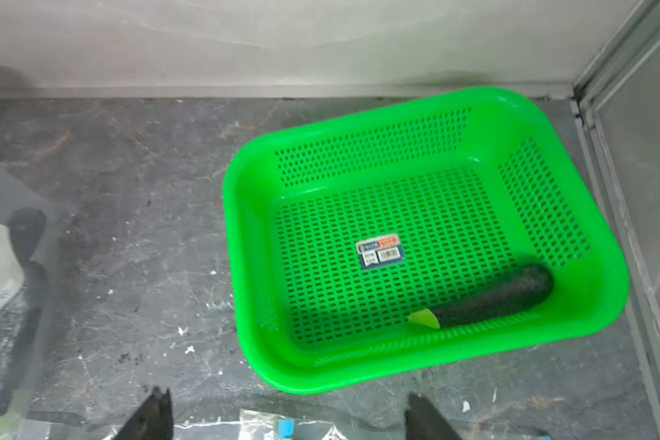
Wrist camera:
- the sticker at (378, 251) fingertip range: 15.7 inches
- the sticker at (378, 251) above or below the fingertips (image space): above
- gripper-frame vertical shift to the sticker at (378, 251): down: 7.3 inches
